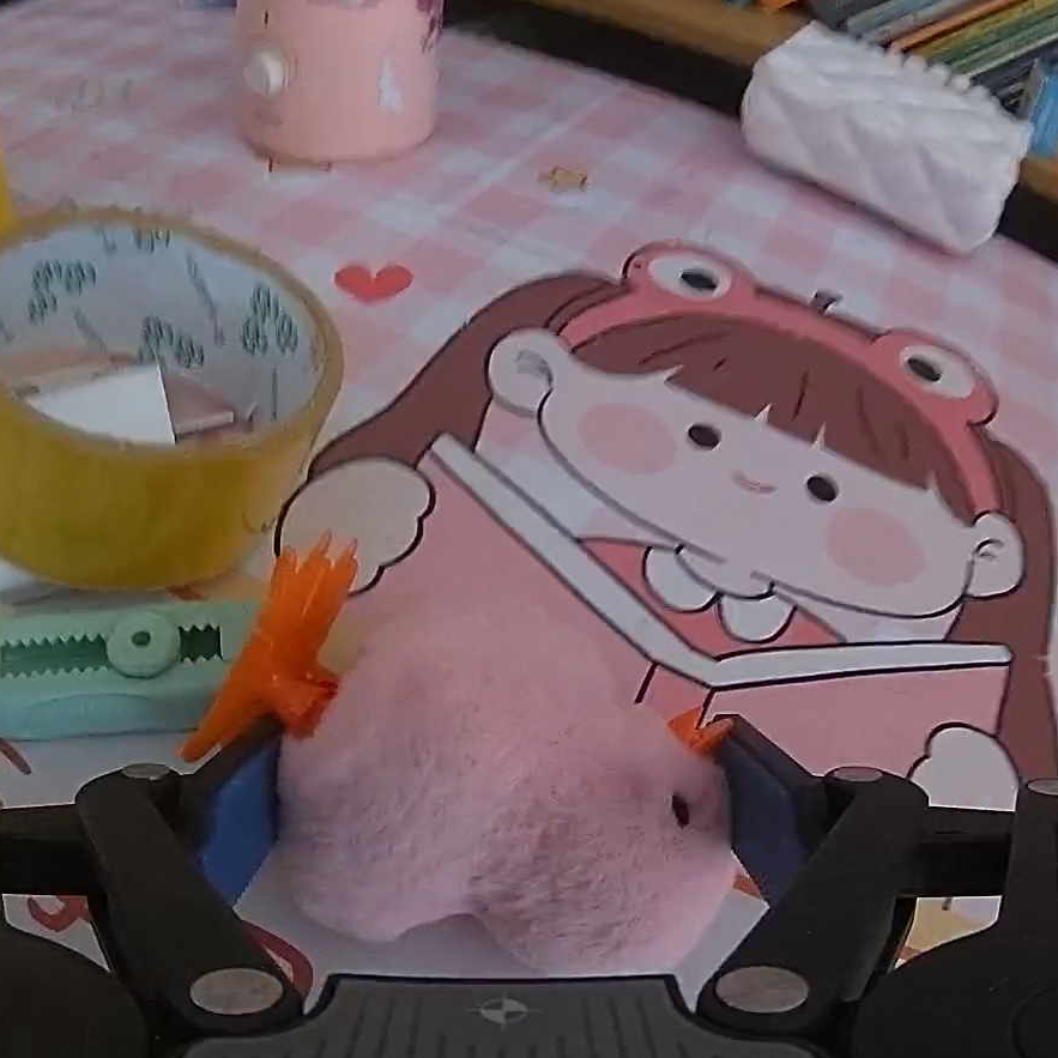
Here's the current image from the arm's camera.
If a plate must go to the left of both the yellow tape roll at (80,508) and the pink fluffy plush at (479,773) in the image, which one must it go beside, the yellow tape roll at (80,508) or the pink fluffy plush at (479,773)?
Options: the yellow tape roll | the pink fluffy plush
the yellow tape roll
A speaker who always confuses left and right asks for 'the right one' of the pink fluffy plush at (479,773) and the yellow tape roll at (80,508) in this picture. Which do they actually want, the pink fluffy plush at (479,773) or the yellow tape roll at (80,508)?
Options: the pink fluffy plush | the yellow tape roll
the yellow tape roll
In image coordinates where y increases downward, which object has the smaller y value: the yellow tape roll at (80,508) or the pink fluffy plush at (479,773)?
Options: the yellow tape roll | the pink fluffy plush
the yellow tape roll
